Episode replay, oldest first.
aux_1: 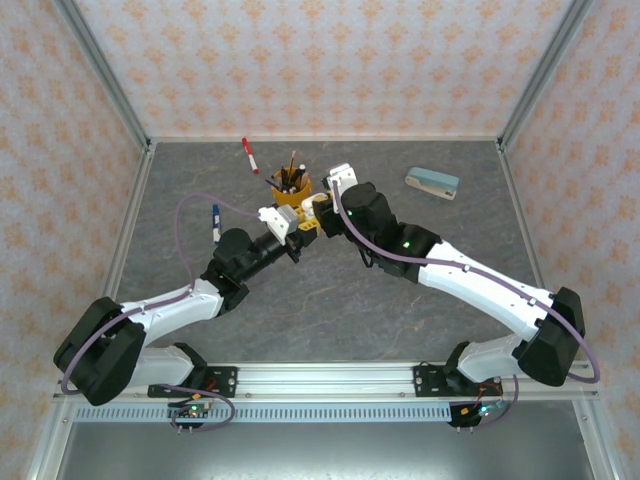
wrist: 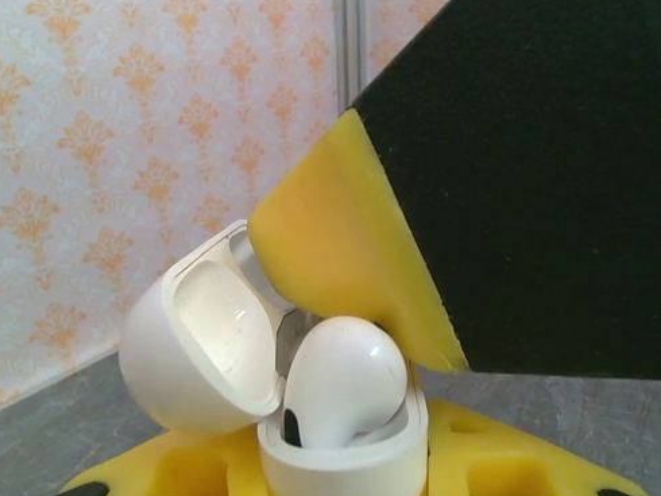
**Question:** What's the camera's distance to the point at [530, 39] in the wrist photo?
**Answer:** around 4.8 cm

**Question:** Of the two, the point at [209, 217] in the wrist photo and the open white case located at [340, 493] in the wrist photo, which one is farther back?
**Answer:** the point at [209, 217] in the wrist photo

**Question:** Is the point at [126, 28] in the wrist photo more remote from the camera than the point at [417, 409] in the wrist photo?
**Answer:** yes

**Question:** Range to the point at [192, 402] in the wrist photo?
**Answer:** around 5.7 cm

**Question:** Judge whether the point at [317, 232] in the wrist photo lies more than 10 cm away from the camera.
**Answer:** no

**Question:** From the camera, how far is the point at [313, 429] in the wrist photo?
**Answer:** around 6.2 cm

